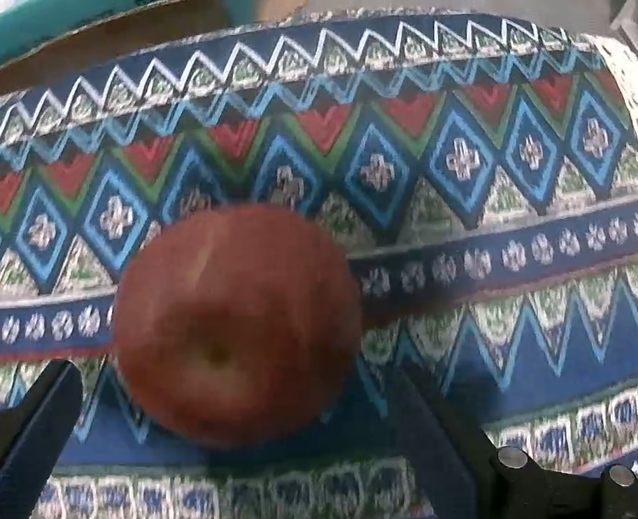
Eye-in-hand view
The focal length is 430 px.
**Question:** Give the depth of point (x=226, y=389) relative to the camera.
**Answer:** Maybe 105 millimeters.

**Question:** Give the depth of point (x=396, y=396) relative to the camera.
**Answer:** Maybe 113 millimeters.

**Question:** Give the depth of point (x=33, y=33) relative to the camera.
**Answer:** Maybe 237 millimeters.

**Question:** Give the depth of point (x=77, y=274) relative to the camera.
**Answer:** Maybe 159 millimeters.

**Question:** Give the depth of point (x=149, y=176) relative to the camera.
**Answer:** Maybe 162 millimeters.

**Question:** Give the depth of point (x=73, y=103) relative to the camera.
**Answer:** Maybe 154 millimeters.

